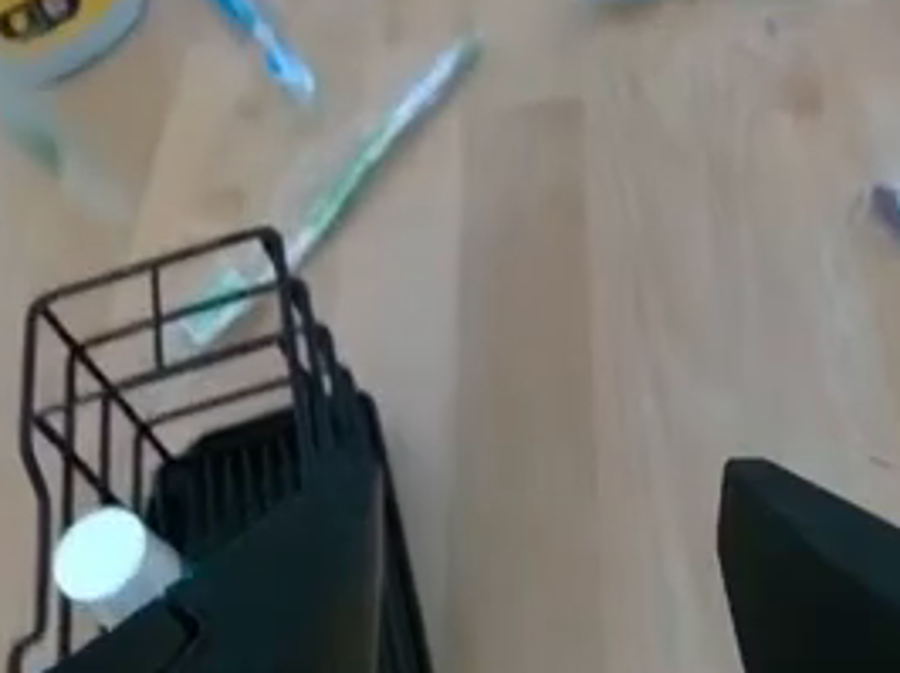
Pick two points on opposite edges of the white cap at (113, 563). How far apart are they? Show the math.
True size ≈ 2.1 cm
Edge pixels: (75, 602), (147, 530)
Size in pixels = √((147 - 75)² + (602 - 530)²) = 102 px
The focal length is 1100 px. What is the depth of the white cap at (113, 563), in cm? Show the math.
Depth = focal length × true size / size in pixels = 1100 × 2.1 / 102 = 22.6 cm
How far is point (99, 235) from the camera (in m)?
0.46
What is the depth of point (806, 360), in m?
0.35
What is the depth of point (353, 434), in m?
0.34
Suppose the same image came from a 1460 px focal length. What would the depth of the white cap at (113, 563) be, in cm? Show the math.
Depth = focal length × true size / size in pixels = 1460 × 2.1 / 102 = 30.1 cm
